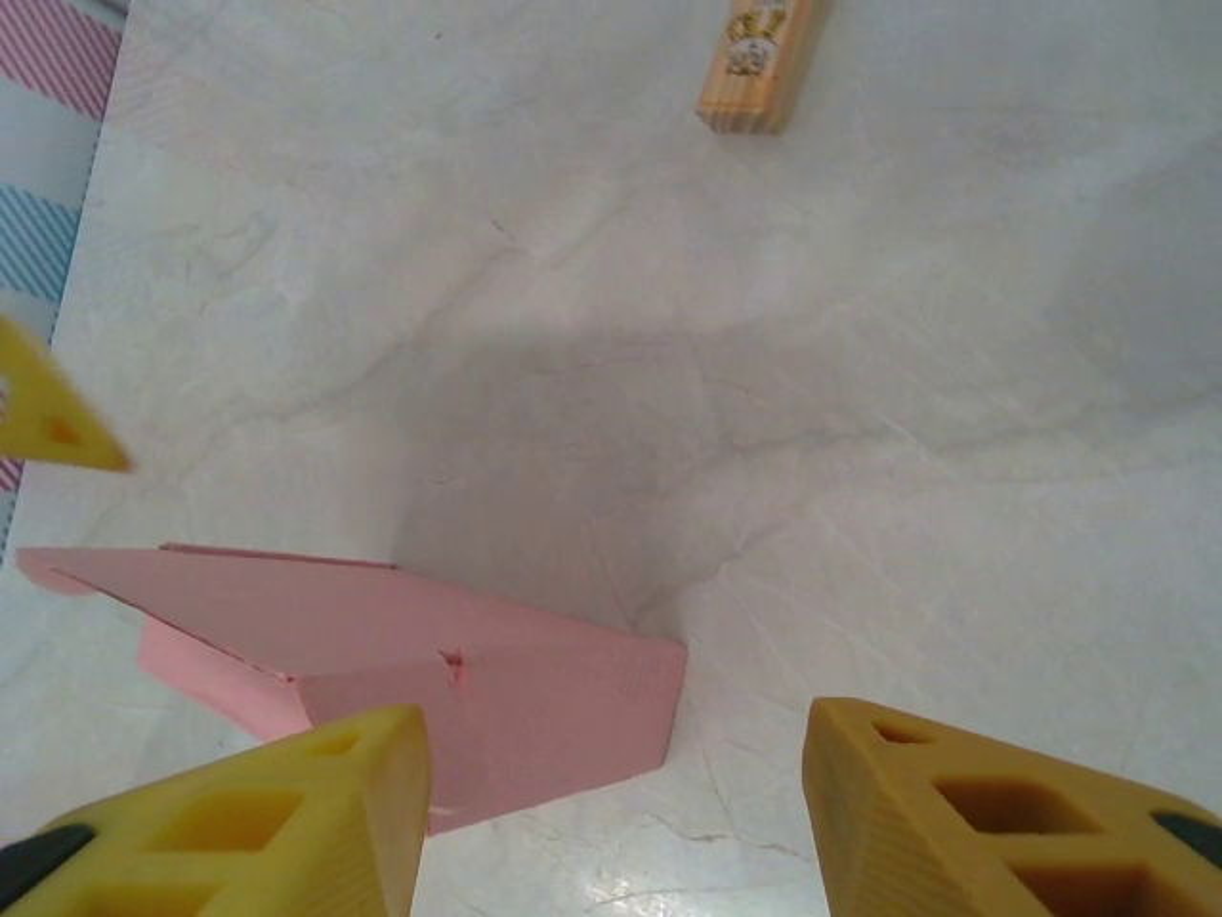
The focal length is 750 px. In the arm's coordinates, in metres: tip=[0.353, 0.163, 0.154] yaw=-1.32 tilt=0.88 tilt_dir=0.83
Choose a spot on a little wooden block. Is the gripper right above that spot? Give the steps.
Little wooden block: at (760, 69)
Going straight down, the gripper lands at: (895, 687)
Error right in the image ≈ -0.018 m
Error up in the image ≈ 0.198 m
Image right, in the arm's axes = (cos(yaw), sin(yaw)) = (cos(-1.32), sin(-1.32)) = (0.248, -0.969)
Image up, in the arm's axes = (-sin(yaw), cos(yaw)) = (0.969, 0.248)
Move = error right × image right + error up × image up = -0.018 × (0.248, -0.969) + 0.198 × (0.969, 0.248) = (0.187, 0.067) m
Goal = tip + move = (0.353, 0.163) + (0.187, 0.067) = (0.540, 0.230) m
Distance to move = √(0.187² + 0.067²) = 0.199 m
Lined up (within 0.02 m)? 0.199 ≥ 0.02, so no
